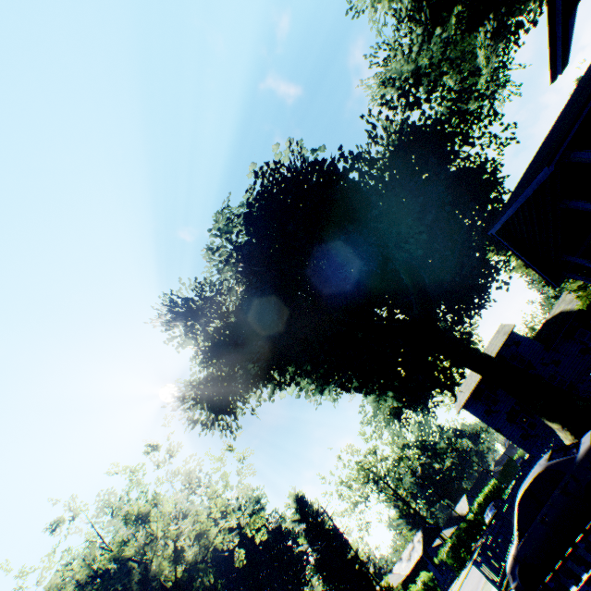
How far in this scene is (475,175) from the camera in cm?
1817

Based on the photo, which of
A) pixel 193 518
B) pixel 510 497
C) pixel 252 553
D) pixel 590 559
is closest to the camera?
pixel 590 559

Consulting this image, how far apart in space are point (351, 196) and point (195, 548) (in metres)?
30.0

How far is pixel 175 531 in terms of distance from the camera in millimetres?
21942

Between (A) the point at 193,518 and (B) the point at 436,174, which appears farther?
(A) the point at 193,518

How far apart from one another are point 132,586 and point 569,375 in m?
40.8

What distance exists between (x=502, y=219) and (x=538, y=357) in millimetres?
27698

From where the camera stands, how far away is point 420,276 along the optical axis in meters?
19.1

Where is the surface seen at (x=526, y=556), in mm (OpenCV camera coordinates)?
(6190, 6979, 7934)

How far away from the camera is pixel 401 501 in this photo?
65.8m

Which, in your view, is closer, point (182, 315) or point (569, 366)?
point (182, 315)

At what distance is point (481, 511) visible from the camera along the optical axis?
51044 millimetres

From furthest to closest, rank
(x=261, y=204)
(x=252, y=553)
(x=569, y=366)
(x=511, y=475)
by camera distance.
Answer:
(x=511, y=475) > (x=252, y=553) > (x=569, y=366) > (x=261, y=204)

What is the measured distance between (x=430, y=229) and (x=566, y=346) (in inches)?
858

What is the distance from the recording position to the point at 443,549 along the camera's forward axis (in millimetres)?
38144

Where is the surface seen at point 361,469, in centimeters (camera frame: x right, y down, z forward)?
(1439, 3810, 6501)

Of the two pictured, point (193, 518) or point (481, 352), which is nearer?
point (481, 352)

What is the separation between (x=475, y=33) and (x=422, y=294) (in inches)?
998

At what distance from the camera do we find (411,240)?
15369 mm

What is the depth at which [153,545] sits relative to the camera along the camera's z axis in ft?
74.3

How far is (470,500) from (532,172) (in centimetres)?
9005

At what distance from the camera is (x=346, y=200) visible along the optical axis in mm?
15384

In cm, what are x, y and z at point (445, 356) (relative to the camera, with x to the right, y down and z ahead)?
(1049, 426, 2073)
